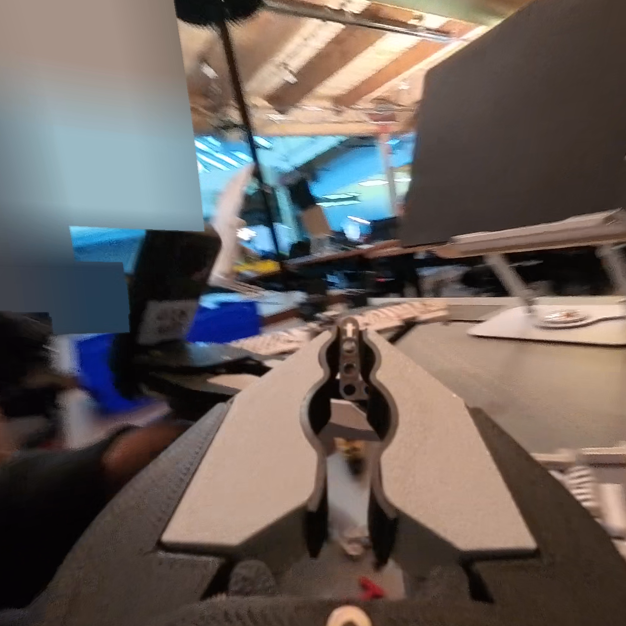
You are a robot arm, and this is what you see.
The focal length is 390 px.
What distance separates point (548, 399) from the camera? A rough figure will do. Reply in plain English. -> Around 32 cm.
Point (516, 95): less than 40 cm from camera? (yes/no) -> No.
farther from camera: point (349, 251) or point (220, 322)? Reply in plain English. -> Point (349, 251), by depth.
Compute the depth difference, point (454, 87) minus the small grey holed beam at pixel (349, 368). A rough figure will do. Reply in plain English. -> Close to 47 cm.
How far does the camera sit from point (532, 422)? A rough figure will do. Reply in plain English. -> I'd say 29 cm.
Tell me how far into the scene point (468, 52) sits, measured from the camera. A rough figure will do. Reply in plain English. -> Point (468, 52) sits about 59 cm away.
